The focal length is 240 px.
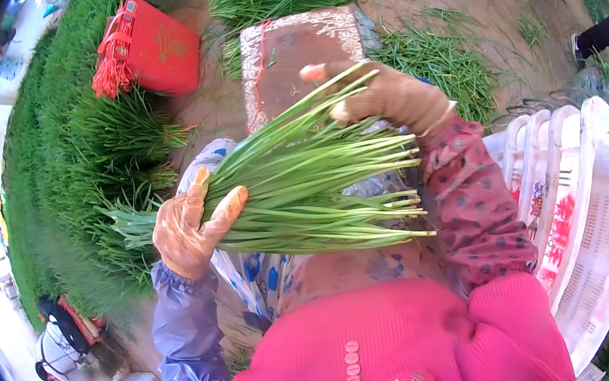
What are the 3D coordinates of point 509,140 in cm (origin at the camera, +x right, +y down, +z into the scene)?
(46.3, -11.7, 39.3)

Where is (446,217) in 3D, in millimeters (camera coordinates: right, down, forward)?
(169, 32, 252)

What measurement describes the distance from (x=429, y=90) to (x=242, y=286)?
426 mm

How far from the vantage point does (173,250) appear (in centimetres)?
23.6

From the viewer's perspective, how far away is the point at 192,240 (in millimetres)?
238

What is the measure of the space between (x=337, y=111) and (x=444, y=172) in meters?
0.14

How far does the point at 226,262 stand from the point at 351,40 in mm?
572

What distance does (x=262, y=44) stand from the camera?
0.55 m

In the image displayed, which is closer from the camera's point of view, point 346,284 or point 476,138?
point 476,138

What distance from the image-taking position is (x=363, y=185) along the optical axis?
1.291 feet

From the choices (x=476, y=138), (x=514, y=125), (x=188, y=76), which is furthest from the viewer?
(x=188, y=76)

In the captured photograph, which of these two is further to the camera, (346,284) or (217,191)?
(346,284)

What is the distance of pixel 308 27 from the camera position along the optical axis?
533 millimetres

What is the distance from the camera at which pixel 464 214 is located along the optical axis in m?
0.23

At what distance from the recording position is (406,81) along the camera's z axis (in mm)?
226

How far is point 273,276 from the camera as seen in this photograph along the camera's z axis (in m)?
0.41

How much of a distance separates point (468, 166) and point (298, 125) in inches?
7.55

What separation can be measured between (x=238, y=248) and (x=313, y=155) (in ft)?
0.44

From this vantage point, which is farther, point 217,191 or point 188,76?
point 188,76

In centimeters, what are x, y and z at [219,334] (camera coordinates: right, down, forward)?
(-14.0, 22.7, 31.7)

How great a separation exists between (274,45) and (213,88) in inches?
17.64

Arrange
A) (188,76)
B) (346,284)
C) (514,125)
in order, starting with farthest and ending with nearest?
(188,76), (514,125), (346,284)

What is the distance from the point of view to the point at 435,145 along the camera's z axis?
24.1 cm
